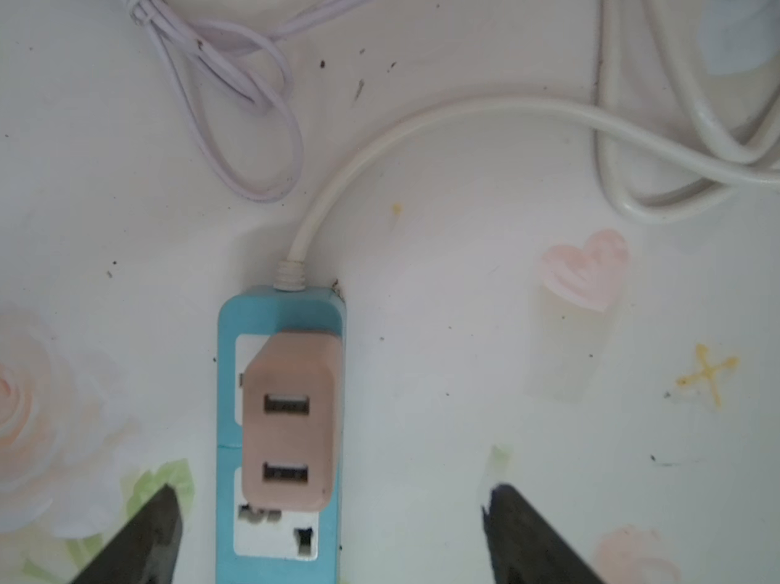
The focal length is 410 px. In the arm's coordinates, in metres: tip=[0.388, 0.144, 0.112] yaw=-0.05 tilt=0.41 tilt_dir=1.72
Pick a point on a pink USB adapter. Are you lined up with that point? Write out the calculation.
Pink USB adapter: at (291, 424)
Where the gripper would land: (344, 452)
Error right in the picture ≈ -0.014 m
Error up in the picture ≈ 0.008 m
Picture right, in the arm's axes = (cos(yaw), sin(yaw)) = (cos(-0.05), sin(-0.05)) = (0.999, -0.050)
Picture up, in the arm's axes = (-sin(yaw), cos(yaw)) = (0.050, 0.999)
Move = error right · picture right + error up · picture up = -0.014 · (0.999, -0.050) + 0.008 · (0.050, 0.999) = (-0.014, 0.009) m
Goal = tip + move = (0.388, 0.144) + (-0.014, 0.009) = (0.374, 0.153) m
Distance to move = √((-0.014)² + 0.009²) = 0.017 m
Lined up (within 0.02 m)? 0.017 < 0.02, so yes
